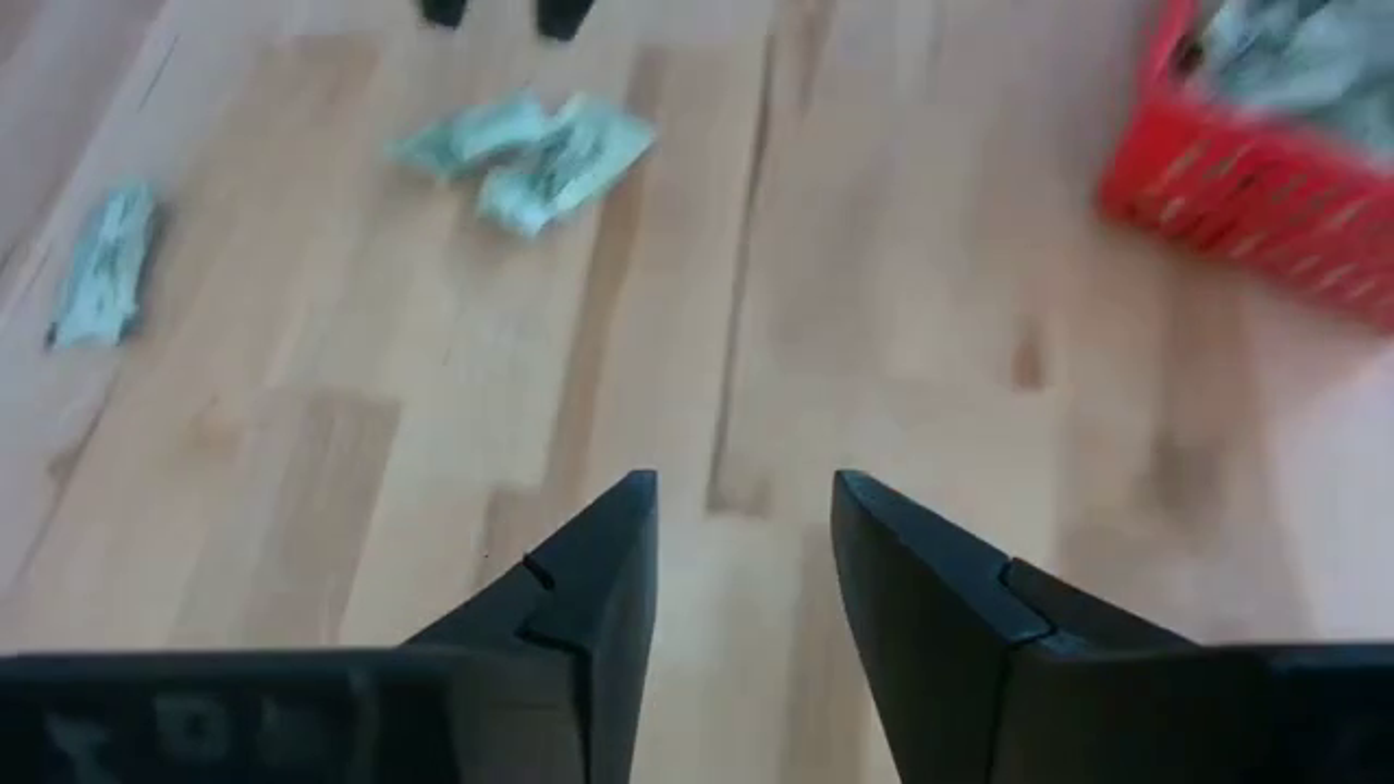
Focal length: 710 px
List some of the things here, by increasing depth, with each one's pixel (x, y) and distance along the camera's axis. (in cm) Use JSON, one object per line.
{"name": "red plastic basket", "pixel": [1292, 205], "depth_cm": 16.5}
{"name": "light green candy packet", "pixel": [99, 299], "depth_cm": 20.3}
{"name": "light green candy packet", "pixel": [451, 147], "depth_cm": 21.3}
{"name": "light green candy packet", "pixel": [593, 144], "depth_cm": 21.8}

